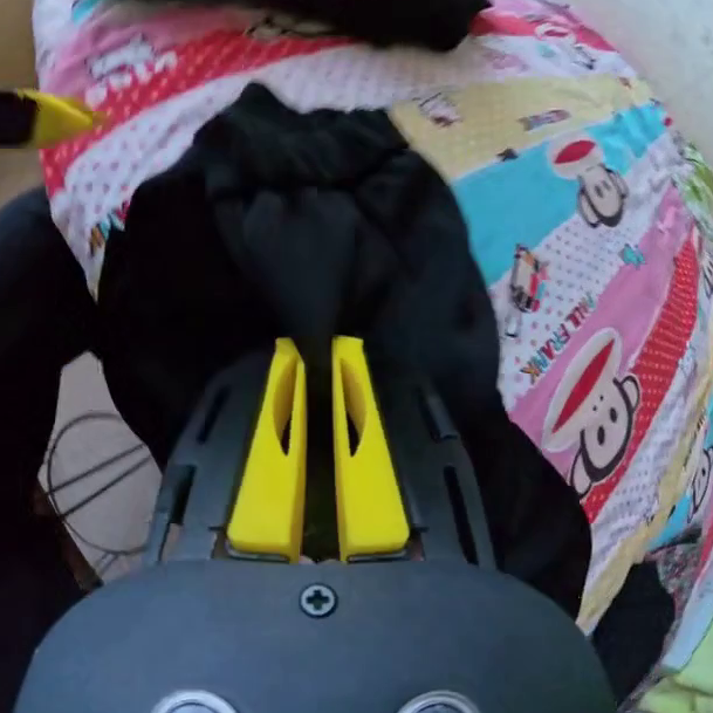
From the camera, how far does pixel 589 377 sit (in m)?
0.347

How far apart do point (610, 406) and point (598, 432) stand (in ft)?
0.134

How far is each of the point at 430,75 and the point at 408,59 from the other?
3.7cm

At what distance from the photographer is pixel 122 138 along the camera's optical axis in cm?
21.2

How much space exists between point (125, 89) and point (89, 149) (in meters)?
0.080

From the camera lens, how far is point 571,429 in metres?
0.329

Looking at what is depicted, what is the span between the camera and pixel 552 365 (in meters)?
0.331

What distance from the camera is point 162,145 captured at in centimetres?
22.2

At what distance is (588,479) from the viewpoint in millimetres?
331

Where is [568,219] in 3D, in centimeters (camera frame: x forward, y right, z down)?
(36.9, 28.7, -17.7)

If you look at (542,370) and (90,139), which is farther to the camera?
(542,370)

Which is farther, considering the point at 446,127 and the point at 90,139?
the point at 446,127

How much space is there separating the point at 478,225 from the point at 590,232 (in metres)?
0.217

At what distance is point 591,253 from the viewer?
1.236ft

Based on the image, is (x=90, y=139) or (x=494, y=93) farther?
(x=494, y=93)

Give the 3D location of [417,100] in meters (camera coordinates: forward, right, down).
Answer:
(0.313, 0.079, -0.296)

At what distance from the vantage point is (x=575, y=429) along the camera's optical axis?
331 mm

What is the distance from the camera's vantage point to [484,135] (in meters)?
0.338

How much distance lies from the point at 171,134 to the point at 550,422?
1.548 feet

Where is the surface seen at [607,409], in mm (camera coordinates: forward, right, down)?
(351, 319, 67)

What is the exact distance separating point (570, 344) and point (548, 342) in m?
0.040
